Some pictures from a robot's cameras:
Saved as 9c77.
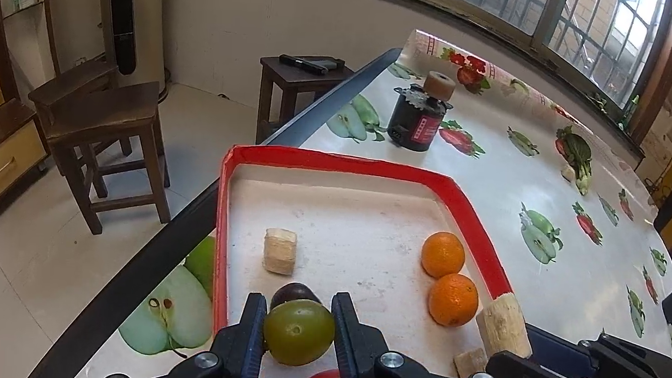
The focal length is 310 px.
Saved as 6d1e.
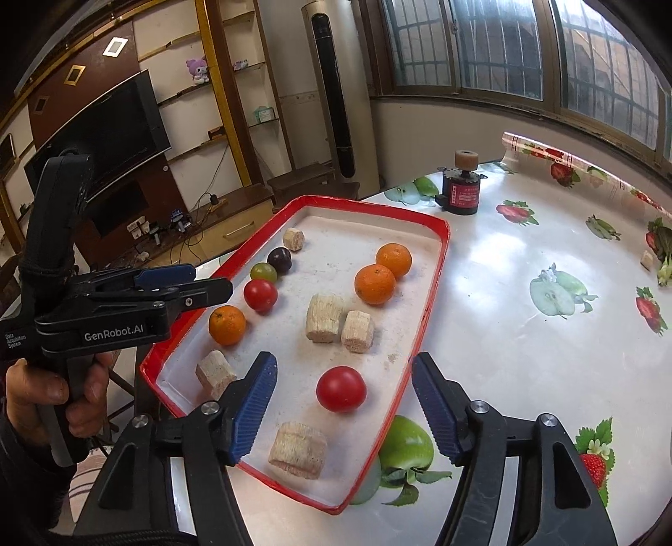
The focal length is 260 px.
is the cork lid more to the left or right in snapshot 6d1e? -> right
